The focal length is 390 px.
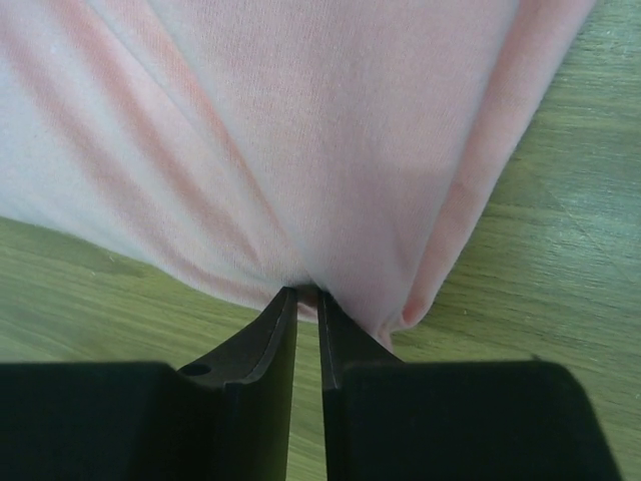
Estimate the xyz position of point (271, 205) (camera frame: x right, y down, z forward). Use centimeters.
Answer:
(-1.8, -1.3, 13.5)

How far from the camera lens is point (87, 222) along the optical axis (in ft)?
0.57

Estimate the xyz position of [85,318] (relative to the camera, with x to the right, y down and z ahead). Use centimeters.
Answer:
(-14.0, 4.4, 22.9)

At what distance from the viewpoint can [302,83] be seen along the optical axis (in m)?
0.11

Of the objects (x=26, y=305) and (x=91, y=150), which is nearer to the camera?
(x=91, y=150)

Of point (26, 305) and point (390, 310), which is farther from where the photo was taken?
point (26, 305)

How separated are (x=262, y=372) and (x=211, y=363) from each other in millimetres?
13

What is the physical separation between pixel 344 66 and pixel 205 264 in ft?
0.31

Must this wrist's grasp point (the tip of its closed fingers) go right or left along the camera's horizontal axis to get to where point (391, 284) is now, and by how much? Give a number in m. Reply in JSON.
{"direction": "right", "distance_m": 0.029}

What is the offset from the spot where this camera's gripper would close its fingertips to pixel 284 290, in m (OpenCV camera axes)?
(-0.007, -0.003, -0.012)

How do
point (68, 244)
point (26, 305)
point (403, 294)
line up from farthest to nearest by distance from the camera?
1. point (26, 305)
2. point (68, 244)
3. point (403, 294)

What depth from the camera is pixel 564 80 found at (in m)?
0.10

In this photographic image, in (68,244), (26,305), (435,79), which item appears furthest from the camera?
(26,305)

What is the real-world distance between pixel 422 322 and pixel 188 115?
11.0 centimetres

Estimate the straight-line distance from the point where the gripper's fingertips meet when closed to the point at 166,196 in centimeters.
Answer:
6.6

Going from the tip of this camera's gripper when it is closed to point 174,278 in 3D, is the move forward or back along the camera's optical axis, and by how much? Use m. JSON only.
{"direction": "forward", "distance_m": 0.035}

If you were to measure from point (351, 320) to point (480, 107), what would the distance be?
6.7 cm

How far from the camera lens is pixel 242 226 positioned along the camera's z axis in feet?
0.48

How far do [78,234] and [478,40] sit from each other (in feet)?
0.62

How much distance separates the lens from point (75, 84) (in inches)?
5.63

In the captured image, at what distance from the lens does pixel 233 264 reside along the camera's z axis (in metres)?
0.15

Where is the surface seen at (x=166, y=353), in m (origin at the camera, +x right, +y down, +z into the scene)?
(-0.086, 0.061, 0.215)

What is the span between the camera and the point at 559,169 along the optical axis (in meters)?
0.11

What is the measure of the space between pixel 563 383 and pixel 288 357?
0.287ft

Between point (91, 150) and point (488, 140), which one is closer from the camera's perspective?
point (488, 140)

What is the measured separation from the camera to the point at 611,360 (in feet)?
0.41

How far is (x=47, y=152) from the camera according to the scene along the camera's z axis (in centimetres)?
16.1
